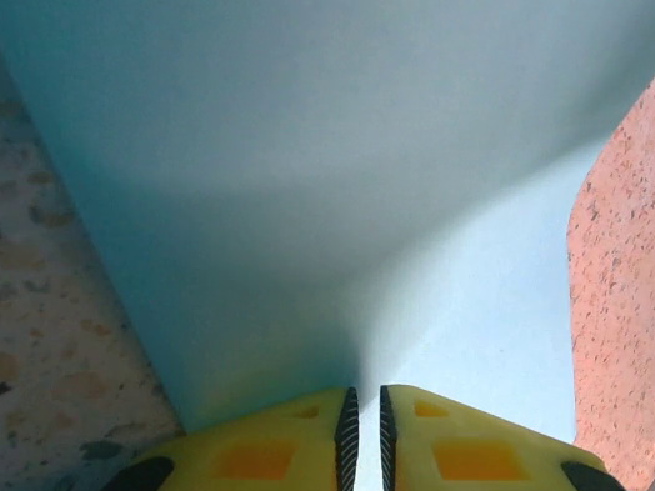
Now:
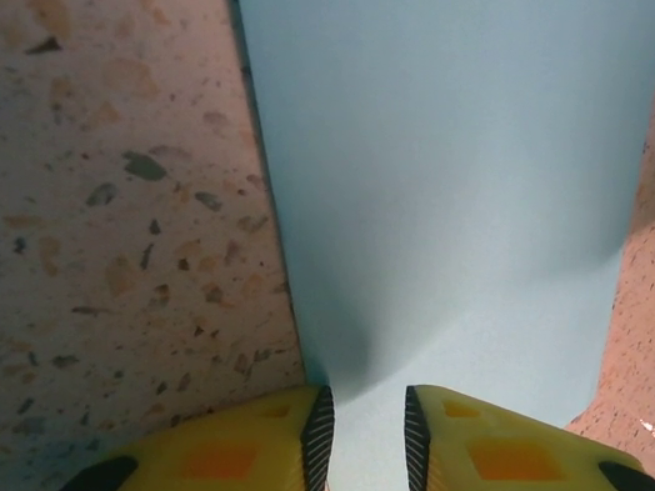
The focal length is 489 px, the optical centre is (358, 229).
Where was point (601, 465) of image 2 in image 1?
on the gripper
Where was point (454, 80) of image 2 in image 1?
[382, 275]
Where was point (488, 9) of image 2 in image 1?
[405, 210]
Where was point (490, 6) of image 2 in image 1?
[407, 207]
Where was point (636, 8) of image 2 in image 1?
[543, 156]
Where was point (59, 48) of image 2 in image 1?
[9, 388]
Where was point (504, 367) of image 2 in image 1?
hidden
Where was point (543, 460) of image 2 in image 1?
on the gripper
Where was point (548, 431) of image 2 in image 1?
on the gripper
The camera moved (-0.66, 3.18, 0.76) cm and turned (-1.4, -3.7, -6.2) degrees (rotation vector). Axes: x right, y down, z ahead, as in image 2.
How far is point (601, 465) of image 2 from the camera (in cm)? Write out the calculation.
Same point in image 1: it moves with the camera, so can't triangulate
Estimated depth ≈ 6.2 cm
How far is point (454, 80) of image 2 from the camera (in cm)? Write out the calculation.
Same point in image 1: (382, 275)
Lens distortion: small
With the camera's turn undone = (382, 275) rotated by (1.4, 3.7, 6.2) degrees = (409, 267)
Parallax in y = 267 - 80 = 187 px
Pixels from centre = 267 - 229 = 38 px
Depth = (focal length × move down - pixels from centre × move ahead) / parallax = (489 × 3.18 - 38 × 0.76) / 187 = (1555.02 - 28.88) / 187 = 1526.14 / 187 = 8.2 cm
